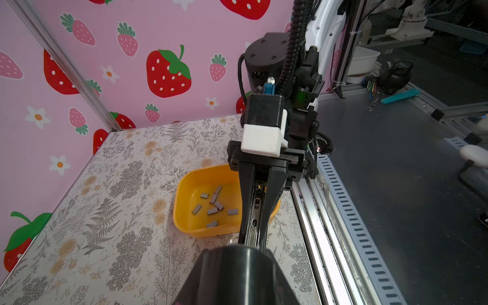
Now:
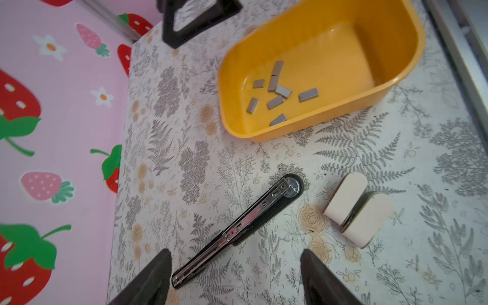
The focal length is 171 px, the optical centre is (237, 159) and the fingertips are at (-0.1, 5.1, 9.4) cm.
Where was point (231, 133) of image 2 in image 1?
[177, 227]
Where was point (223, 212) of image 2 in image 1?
[147, 300]
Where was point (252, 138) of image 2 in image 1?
[191, 233]
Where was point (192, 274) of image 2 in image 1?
out of view
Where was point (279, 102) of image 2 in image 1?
[215, 211]
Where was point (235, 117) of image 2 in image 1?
[183, 215]
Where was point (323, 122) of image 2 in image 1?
[239, 231]
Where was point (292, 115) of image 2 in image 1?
[221, 222]
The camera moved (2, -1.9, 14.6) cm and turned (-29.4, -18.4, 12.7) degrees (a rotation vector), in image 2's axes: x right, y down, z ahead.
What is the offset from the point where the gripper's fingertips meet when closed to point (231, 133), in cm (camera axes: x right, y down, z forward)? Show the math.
In image 1: (177, 227)
Lens distortion: small, but non-square pixels can throw off triangulation
Depth by eye ≈ 26.1 cm
Right of the camera ≈ -0.8 cm
Down from the camera ≈ -3.7 cm
Offset = (right, down, depth) − fingertips = (-0.8, -3.7, 26.1) − (-0.1, 5.1, 9.4) = (-0.7, -8.8, 16.7) cm
Between the fingers? no
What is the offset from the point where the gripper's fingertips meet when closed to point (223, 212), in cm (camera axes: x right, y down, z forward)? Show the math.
In image 1: (147, 300)
Lens distortion: small, but non-square pixels can throw off triangulation
Depth by eye ≈ 32.0 cm
Right of the camera ≈ -2.6 cm
Down from the camera ≈ 9.2 cm
Offset = (right, down, depth) − fingertips = (-2.6, 9.2, 32.0) − (-0.1, 5.1, 9.4) = (-2.5, 4.1, 22.6) cm
Between the fingers? no
